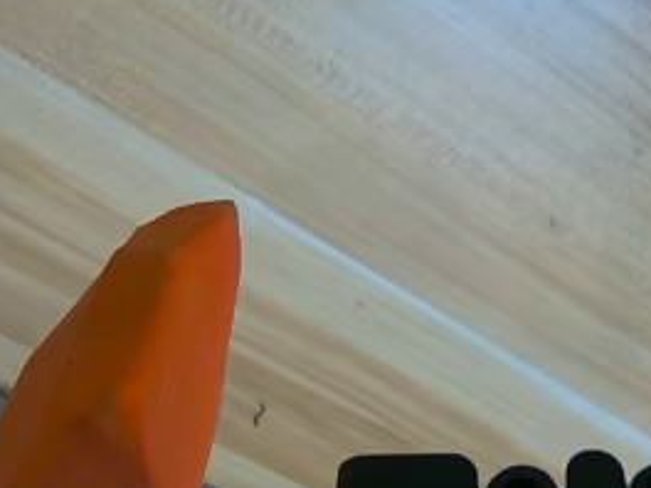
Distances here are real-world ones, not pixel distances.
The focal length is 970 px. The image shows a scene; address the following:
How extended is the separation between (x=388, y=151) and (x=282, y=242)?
0.04 meters

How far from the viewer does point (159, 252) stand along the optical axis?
12.0 centimetres

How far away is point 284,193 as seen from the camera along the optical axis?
0.26 meters

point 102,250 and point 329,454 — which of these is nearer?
point 102,250

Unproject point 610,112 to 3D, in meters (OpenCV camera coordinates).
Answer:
(0.069, -0.032, 0.229)

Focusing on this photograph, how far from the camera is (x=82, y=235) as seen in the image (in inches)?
11.04

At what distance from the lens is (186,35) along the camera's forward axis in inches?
9.32

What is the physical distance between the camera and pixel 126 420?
0.10 metres

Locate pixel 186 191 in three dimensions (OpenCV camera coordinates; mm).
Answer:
(-36, -14, 265)

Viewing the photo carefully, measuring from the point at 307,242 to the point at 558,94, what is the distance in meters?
0.08

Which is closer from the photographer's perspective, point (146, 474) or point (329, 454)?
point (146, 474)

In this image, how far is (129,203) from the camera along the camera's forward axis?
27.1 cm

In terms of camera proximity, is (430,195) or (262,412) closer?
(430,195)

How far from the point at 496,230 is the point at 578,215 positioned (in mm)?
22

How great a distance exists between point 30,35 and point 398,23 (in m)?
0.09

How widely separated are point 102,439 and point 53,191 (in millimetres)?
183

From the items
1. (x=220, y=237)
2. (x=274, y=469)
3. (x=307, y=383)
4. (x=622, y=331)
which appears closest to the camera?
(x=220, y=237)

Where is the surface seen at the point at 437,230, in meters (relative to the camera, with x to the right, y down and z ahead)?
(0.030, -0.004, 0.260)

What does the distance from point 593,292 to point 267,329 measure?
0.10m

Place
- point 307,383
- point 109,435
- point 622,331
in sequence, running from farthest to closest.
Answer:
point 307,383
point 622,331
point 109,435

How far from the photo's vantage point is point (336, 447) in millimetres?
319

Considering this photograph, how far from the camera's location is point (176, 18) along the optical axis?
23.4cm

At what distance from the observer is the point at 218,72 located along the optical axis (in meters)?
0.24
